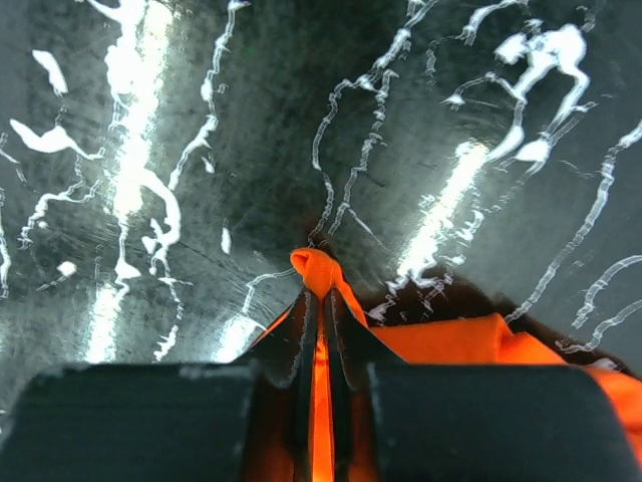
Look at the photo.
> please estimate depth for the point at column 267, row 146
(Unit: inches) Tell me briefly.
Approximately 4.9 in.
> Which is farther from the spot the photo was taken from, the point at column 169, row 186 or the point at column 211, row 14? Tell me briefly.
The point at column 169, row 186, by depth.
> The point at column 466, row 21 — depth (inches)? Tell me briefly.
Around 4.3 in.
